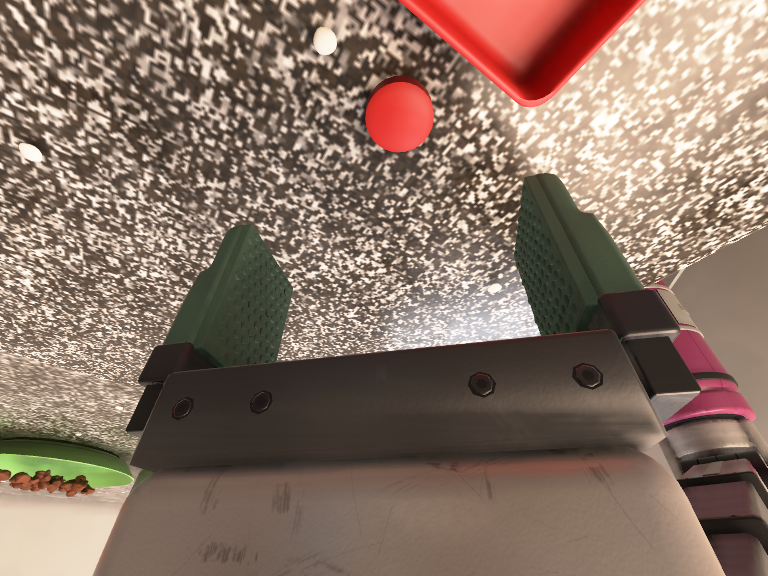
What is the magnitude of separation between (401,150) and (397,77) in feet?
0.102

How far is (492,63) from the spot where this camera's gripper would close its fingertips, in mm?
84

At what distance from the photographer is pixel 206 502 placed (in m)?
0.057

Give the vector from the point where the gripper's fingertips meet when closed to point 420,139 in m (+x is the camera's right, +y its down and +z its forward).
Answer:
(0.015, -0.054, 0.033)

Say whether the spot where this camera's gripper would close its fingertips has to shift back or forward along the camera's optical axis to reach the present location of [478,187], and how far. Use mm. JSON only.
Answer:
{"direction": "forward", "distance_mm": 64}

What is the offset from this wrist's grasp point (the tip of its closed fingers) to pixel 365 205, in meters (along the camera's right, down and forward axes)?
(-0.013, -0.032, 0.074)

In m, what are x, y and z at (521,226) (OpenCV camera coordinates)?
(0.048, -0.022, 0.119)

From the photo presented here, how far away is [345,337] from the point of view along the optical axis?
0.320m

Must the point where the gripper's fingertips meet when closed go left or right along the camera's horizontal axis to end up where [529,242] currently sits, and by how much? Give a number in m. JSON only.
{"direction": "right", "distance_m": 0.045}

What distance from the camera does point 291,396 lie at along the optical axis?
67 mm

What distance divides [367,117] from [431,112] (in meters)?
0.030

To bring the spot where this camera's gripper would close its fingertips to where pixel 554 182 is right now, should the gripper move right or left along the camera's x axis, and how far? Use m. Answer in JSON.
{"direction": "right", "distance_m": 0.049}

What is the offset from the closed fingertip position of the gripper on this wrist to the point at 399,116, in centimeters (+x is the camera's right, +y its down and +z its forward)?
(0.5, -6.0, 2.4)

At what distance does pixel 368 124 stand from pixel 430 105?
0.097ft

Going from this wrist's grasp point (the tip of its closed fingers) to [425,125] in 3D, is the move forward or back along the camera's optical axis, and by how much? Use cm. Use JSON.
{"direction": "forward", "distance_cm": 2.8}

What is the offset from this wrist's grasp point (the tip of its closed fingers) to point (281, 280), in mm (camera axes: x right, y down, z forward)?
(-45, 15, 11)

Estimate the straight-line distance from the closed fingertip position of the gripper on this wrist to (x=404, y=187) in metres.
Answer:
0.077

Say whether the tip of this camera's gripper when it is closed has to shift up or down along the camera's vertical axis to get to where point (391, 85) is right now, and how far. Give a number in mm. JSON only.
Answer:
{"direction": "up", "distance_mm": 70}

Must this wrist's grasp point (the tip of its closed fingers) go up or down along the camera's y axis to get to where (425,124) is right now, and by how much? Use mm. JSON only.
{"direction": "up", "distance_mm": 58}

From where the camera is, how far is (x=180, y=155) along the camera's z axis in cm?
18.0
